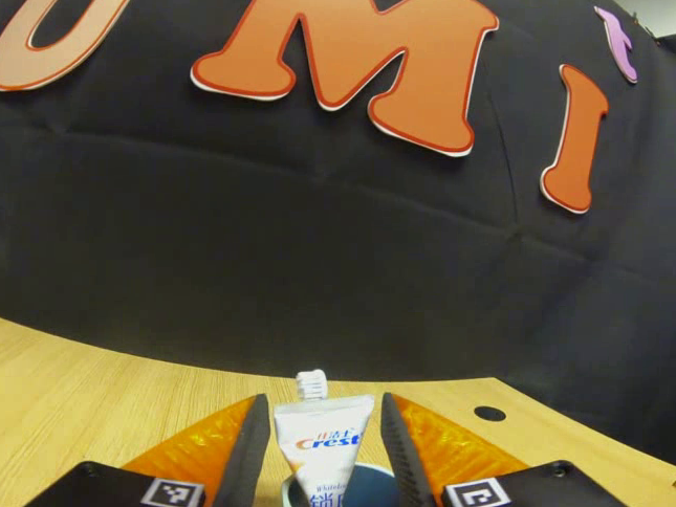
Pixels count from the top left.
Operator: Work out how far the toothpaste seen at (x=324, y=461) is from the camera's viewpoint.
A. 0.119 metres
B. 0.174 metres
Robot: A. 0.119 metres
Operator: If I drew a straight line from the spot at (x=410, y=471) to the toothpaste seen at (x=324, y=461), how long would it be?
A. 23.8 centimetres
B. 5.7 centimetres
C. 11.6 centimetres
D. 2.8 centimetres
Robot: B. 5.7 centimetres
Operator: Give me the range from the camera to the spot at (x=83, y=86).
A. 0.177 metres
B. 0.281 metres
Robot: B. 0.281 metres
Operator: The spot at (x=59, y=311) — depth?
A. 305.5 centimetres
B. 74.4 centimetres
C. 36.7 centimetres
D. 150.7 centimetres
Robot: C. 36.7 centimetres
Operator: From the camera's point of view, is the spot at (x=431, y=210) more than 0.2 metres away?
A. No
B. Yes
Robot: B. Yes
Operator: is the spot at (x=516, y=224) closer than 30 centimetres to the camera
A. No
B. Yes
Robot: A. No
